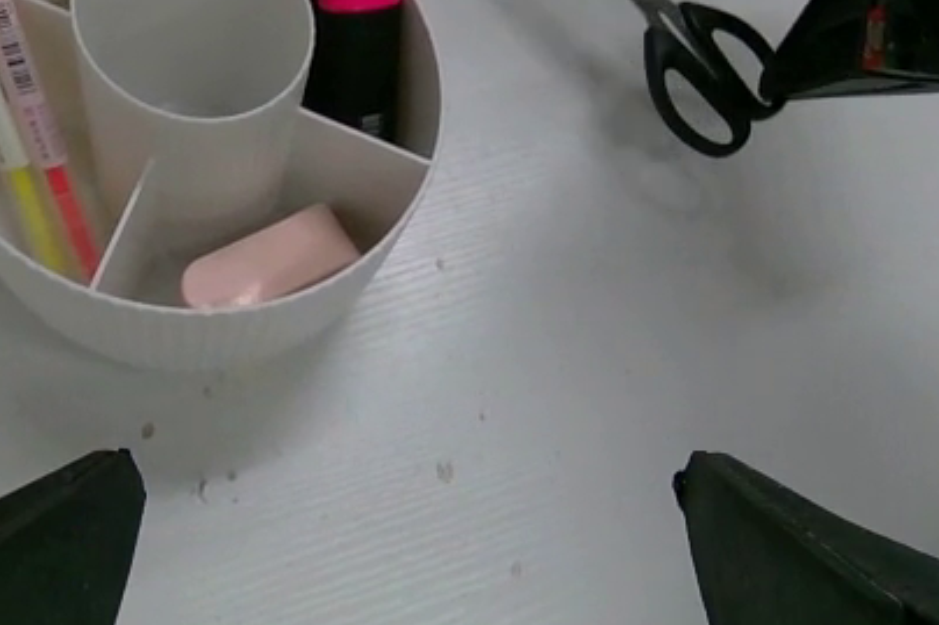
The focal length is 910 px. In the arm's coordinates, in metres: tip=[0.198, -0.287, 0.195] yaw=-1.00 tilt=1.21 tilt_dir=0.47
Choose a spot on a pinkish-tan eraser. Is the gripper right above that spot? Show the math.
Pinkish-tan eraser: pixel (291, 254)
Where the gripper would land: (285, 572)
Offset right in the image ≈ -0.010 m
Offset up in the image ≈ 0.090 m
Image right, in the arm's axes = (cos(yaw), sin(yaw)) = (cos(-1.00), sin(-1.00)) = (0.540, -0.841)
Image up, in the arm's axes = (-sin(yaw), cos(yaw)) = (0.841, 0.540)
Move = offset right × image right + offset up × image up = -0.010 × (0.540, -0.841) + 0.090 × (0.841, 0.540) = (0.070, 0.057) m
Goal = tip + move = (0.198, -0.287) + (0.070, 0.057) = (0.268, -0.230) m
Length of the move = √(0.070² + 0.057²) = 0.090 m
Lined up (within 0.02 m)? 0.090 ≥ 0.02, so no
